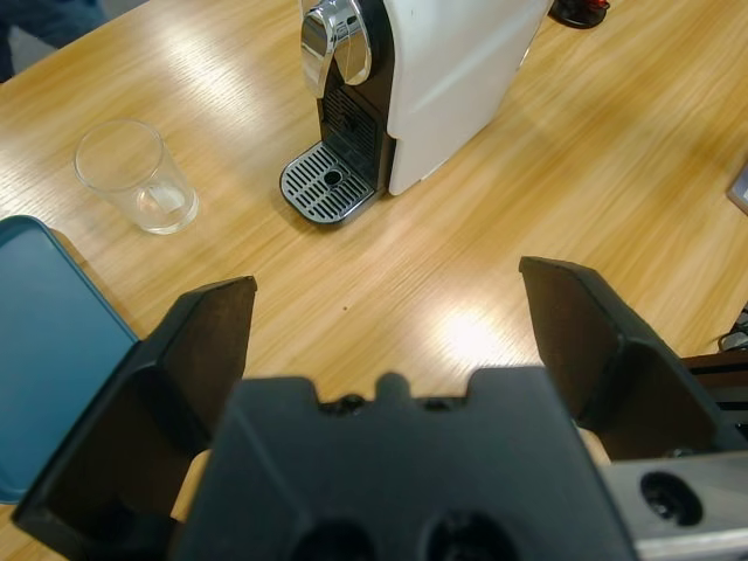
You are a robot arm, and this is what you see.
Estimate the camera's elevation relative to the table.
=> It's 348mm up.
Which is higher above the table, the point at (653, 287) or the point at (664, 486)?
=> It's the point at (664, 486).
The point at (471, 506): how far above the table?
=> It's 304mm up.
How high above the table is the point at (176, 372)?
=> It's 266mm up.
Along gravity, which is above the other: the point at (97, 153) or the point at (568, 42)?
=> The point at (97, 153) is higher.
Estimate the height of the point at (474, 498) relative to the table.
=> It's 304mm up.
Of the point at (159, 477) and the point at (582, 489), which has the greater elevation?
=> The point at (582, 489) is higher.
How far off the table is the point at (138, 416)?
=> Its height is 268mm.
